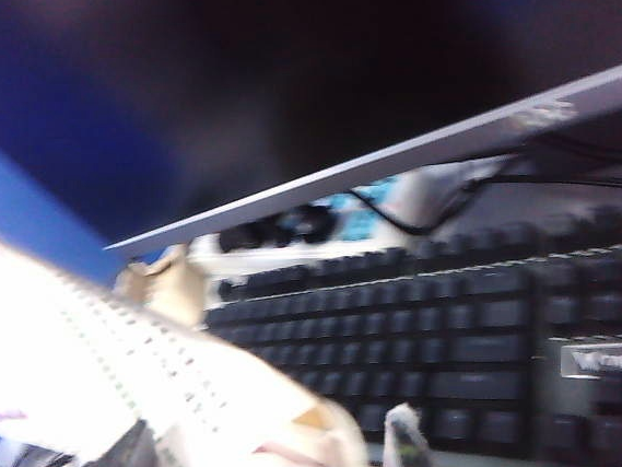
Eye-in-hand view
<question>What's the distance from my viewpoint to point [183, 136]? Tell me briefly.</question>
<answer>Somewhere near 0.272 metres.</answer>
<question>Give the depth of the black keyboard at [472, 331] relative to the camera. Tell me briefly.</question>
<answer>The camera is 0.265 metres from the black keyboard at [472, 331].</answer>
<question>Depth to point [112, 164], please. Tell me briefly.</question>
<answer>0.311 metres.</answer>
<question>Quick one: depth of point [246, 71]? Tell me briefly.</question>
<answer>Maybe 0.228 metres.</answer>
